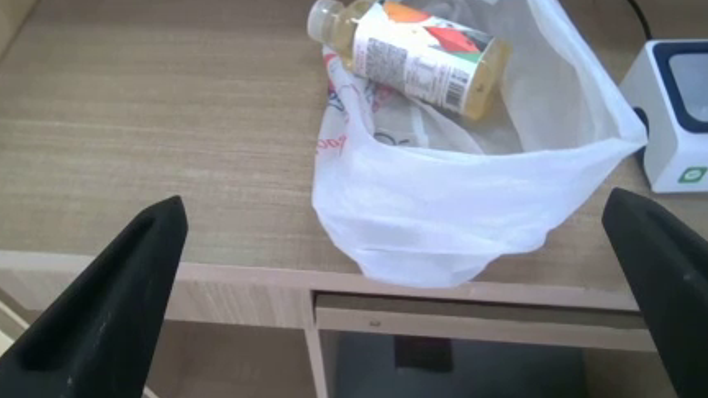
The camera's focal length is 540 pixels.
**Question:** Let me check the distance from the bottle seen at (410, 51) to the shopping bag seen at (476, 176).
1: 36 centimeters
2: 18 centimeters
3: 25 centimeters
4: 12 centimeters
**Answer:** 2

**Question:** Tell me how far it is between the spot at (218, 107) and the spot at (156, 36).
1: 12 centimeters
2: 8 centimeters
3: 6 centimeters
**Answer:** 1

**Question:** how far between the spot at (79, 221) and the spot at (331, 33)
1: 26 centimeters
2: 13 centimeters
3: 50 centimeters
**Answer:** 1

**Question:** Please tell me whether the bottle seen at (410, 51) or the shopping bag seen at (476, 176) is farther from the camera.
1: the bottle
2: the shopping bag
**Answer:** 1

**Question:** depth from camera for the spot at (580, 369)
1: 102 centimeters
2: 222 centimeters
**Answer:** 1

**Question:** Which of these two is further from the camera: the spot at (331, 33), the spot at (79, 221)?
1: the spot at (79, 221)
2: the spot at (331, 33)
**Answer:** 2

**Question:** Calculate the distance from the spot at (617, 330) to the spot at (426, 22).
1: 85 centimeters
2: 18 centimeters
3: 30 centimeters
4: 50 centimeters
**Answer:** 3

